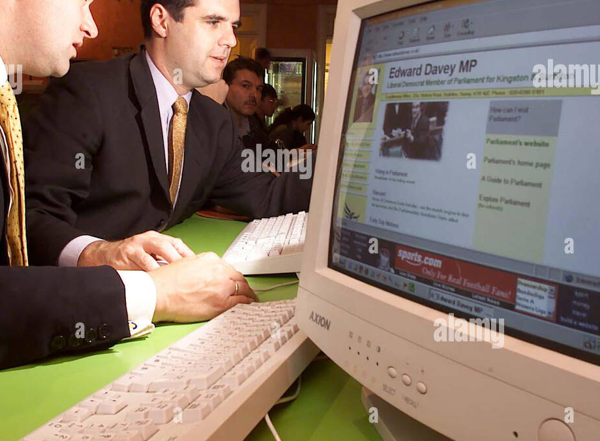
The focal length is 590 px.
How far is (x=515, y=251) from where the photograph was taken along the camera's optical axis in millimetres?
504

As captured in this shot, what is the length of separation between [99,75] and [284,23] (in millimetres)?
7259

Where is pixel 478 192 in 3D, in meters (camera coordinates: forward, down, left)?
(0.53, -0.03, -0.16)

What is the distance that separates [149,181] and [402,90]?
1.09m

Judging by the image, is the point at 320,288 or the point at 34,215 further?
the point at 34,215

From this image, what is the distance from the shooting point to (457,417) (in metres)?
0.53

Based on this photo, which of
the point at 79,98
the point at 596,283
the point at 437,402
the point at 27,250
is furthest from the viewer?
the point at 79,98

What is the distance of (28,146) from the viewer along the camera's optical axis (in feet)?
4.78

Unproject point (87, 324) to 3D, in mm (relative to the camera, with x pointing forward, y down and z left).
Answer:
(783, 138, 285)

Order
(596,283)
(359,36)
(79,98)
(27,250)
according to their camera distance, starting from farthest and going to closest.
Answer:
(79,98) → (27,250) → (359,36) → (596,283)

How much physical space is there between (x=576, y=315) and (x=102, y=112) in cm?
130

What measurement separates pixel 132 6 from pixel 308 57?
280 cm

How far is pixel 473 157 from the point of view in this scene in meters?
0.54

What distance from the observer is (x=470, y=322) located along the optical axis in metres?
0.54

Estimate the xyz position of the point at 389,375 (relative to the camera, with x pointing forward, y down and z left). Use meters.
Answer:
(0.60, 0.15, -0.09)

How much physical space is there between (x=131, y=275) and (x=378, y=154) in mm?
436

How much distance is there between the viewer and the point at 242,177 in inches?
75.4

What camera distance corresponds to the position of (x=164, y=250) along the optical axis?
105 centimetres

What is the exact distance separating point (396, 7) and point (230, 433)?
0.48m

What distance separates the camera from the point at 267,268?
1.21m

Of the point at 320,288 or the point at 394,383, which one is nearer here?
the point at 394,383

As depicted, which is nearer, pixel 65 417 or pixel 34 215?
pixel 65 417

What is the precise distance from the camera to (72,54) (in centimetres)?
119
